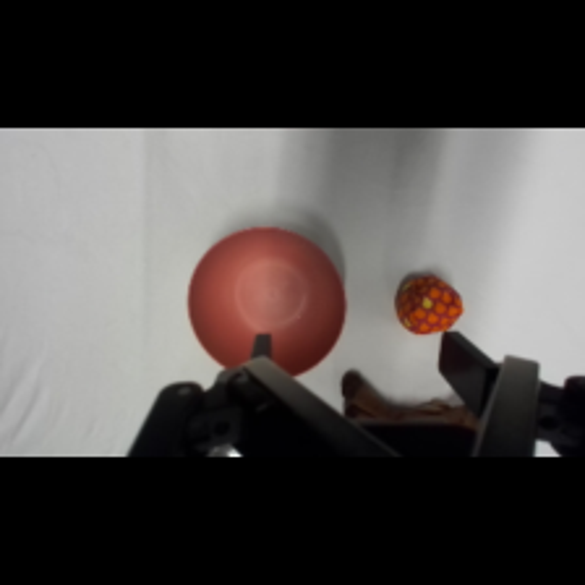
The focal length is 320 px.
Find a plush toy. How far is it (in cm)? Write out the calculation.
Position in the image: (424, 306)
Endpoints: (430, 278), (430, 332)
Apparent size = 332 - 278 = 54 px
True size ≈ 6.0 cm
Depth = focal length × true size / apparent size = 320 × 6.0 / 54 = 35.6 cm
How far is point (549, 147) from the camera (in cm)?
34.6
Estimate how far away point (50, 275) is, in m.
0.411
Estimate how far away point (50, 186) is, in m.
0.386
